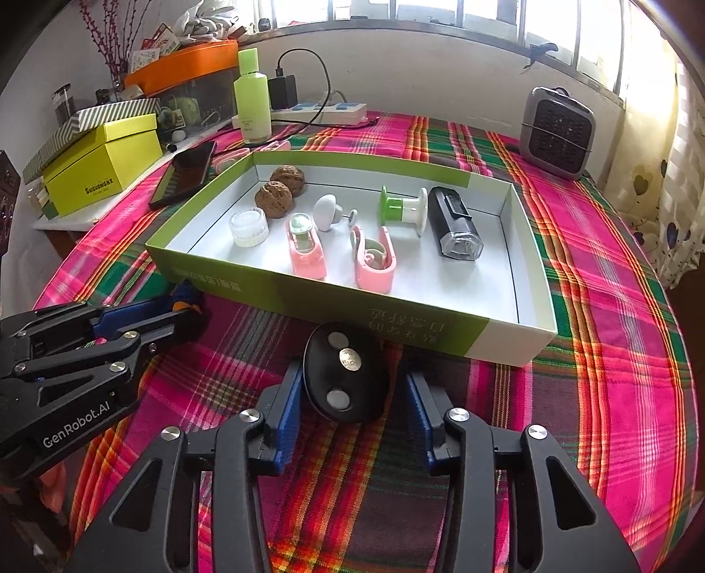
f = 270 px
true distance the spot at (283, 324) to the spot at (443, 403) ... 9.5 centimetres
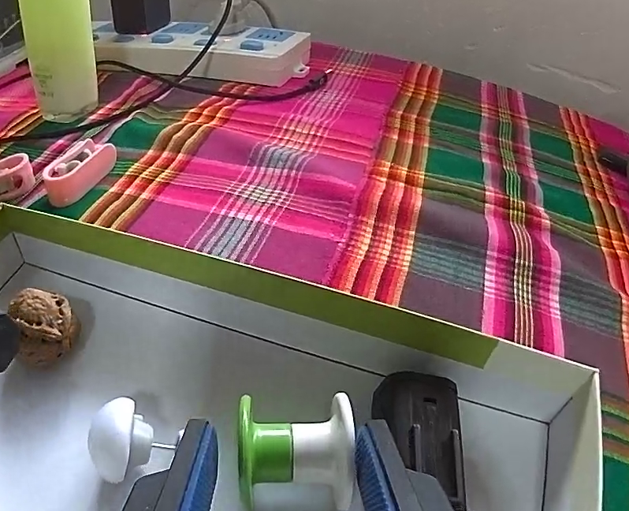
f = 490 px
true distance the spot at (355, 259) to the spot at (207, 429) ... 12.4 centimetres
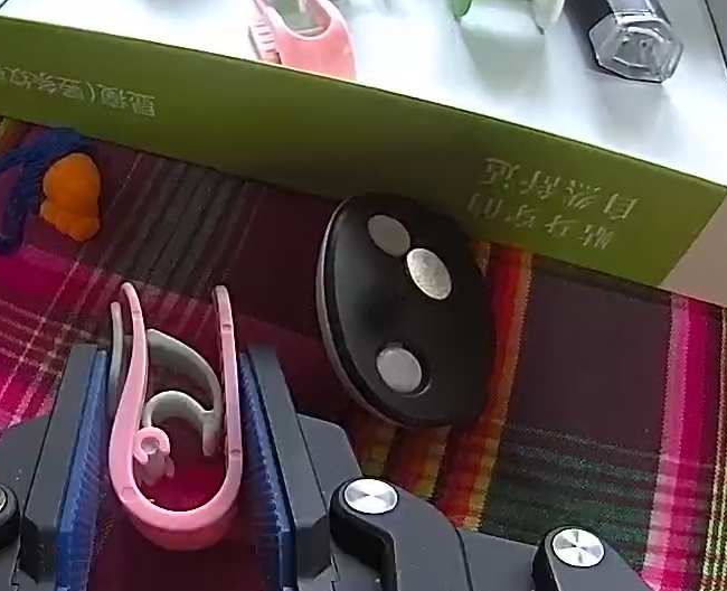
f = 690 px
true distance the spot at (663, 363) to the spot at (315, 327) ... 7.9 centimetres
